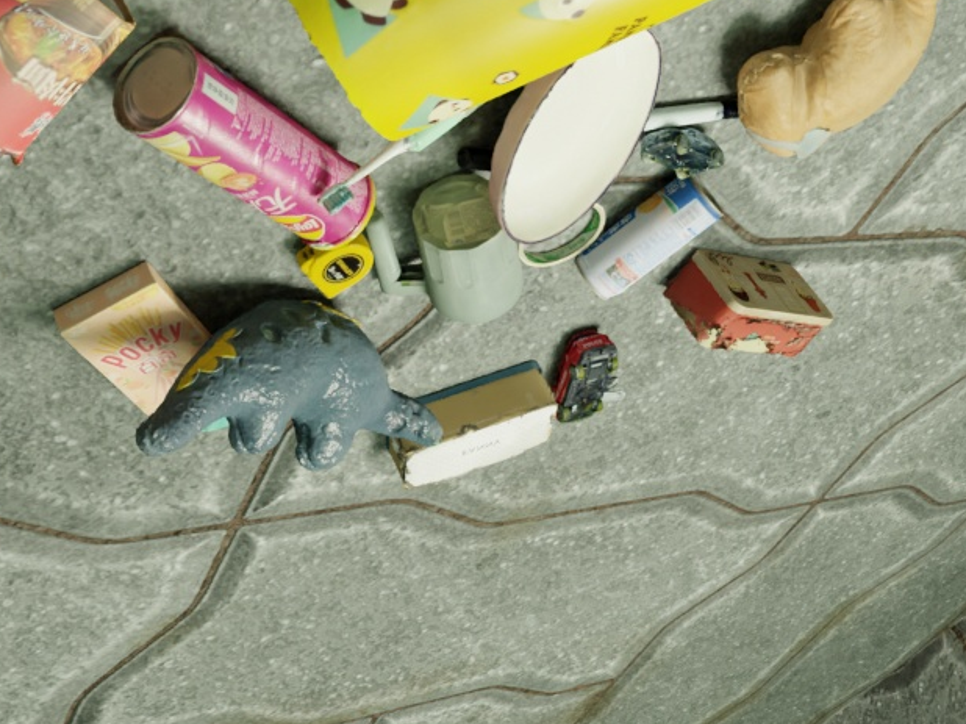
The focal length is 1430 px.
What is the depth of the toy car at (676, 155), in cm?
123.3
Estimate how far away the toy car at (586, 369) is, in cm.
147.0
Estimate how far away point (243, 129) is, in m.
0.96
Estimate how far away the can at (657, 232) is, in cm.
130.5
